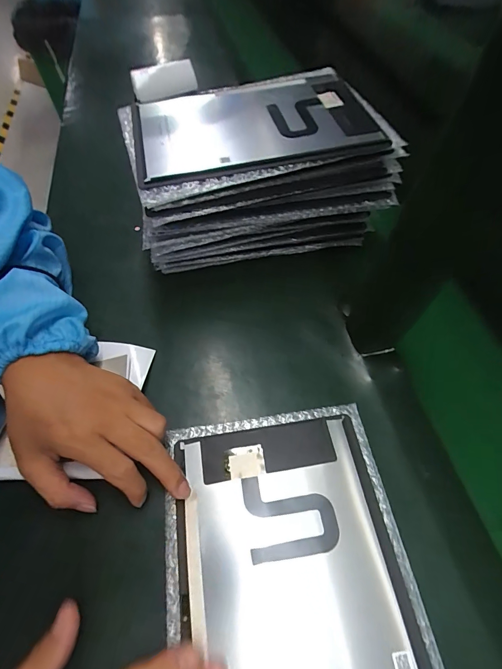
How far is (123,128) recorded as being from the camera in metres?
0.36

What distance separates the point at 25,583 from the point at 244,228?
1.226 ft

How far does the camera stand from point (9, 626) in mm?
252

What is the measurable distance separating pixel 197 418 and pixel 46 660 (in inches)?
7.18

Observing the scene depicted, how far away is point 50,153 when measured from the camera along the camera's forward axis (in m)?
1.91

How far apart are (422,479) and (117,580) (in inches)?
10.49

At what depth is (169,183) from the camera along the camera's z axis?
1.027ft

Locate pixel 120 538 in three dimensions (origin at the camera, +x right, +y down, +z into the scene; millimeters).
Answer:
(-110, 172, 288)

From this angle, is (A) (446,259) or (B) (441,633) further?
(A) (446,259)

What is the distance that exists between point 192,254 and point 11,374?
0.21 meters

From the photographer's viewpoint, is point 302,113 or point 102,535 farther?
point 302,113

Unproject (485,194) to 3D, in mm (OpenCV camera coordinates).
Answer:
(386, -230, 564)

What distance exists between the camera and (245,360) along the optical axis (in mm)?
362

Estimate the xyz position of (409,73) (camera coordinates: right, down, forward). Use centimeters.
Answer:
(25.9, -42.7, 55.9)

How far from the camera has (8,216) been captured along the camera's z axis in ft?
1.08

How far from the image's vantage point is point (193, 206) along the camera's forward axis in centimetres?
33.4

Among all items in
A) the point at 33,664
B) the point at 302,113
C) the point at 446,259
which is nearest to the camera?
the point at 33,664

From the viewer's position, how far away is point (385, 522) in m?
0.28

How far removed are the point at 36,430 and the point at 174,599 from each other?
0.16 metres

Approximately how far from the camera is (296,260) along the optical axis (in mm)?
449

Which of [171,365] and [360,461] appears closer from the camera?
[360,461]

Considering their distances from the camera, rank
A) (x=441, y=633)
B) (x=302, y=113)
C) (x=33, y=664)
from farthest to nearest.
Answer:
(x=302, y=113) → (x=441, y=633) → (x=33, y=664)

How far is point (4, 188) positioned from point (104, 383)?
0.730ft
